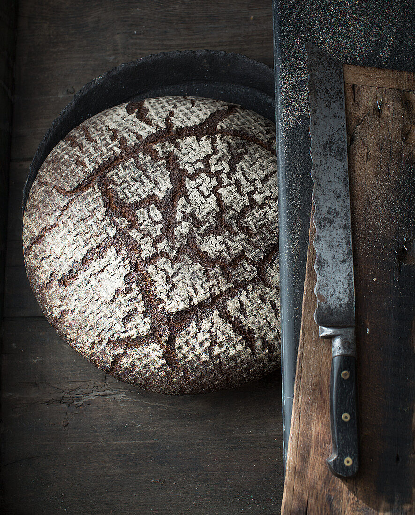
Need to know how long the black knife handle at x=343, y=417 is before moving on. About 9.8 centimetres.
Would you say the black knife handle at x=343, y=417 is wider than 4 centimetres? No.
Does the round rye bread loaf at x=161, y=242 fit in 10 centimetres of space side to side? No.
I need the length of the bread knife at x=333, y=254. About 36.3 centimetres.
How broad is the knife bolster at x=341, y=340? About 3.0 centimetres.
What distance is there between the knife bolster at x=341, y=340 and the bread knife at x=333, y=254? About 7.1 centimetres.
